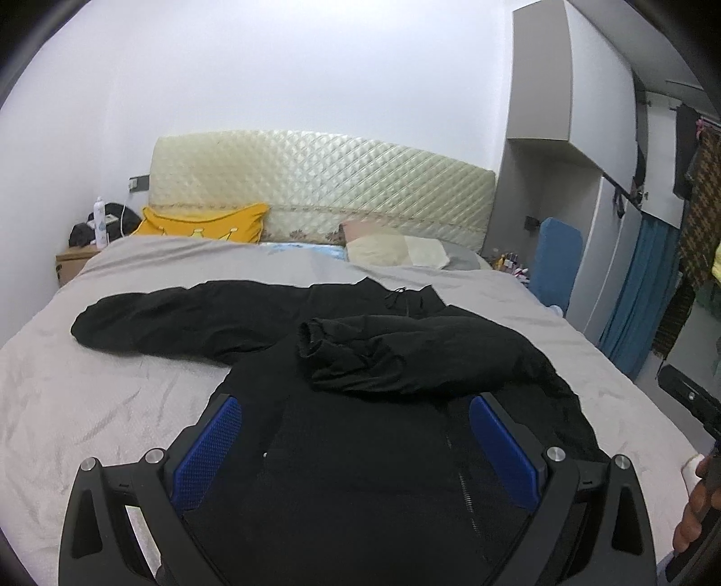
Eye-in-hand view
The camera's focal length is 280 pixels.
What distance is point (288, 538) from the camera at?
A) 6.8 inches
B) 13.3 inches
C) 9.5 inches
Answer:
A
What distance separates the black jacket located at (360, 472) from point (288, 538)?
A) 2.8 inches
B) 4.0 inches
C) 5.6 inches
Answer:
B
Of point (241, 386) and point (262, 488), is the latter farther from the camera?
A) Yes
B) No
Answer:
B
